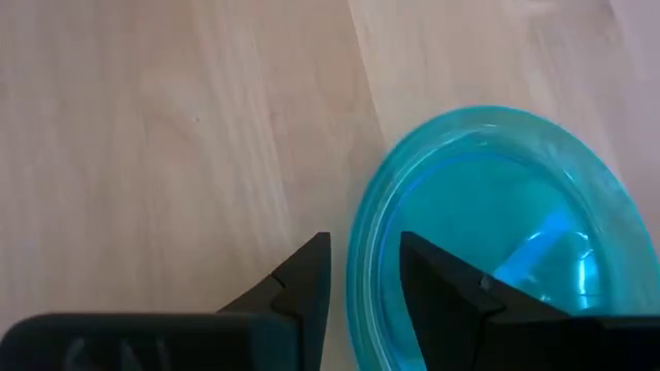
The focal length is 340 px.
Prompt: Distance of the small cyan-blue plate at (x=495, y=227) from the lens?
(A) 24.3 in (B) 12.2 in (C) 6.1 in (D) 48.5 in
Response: (C)

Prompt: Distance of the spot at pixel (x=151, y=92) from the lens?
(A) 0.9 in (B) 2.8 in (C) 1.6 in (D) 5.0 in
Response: (D)

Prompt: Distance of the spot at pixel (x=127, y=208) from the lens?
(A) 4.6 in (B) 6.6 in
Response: (A)

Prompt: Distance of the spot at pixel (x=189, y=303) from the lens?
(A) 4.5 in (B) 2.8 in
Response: (A)

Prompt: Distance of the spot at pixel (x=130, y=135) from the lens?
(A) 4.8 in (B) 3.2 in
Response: (A)

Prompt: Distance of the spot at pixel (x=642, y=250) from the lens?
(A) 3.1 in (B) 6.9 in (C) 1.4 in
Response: (B)

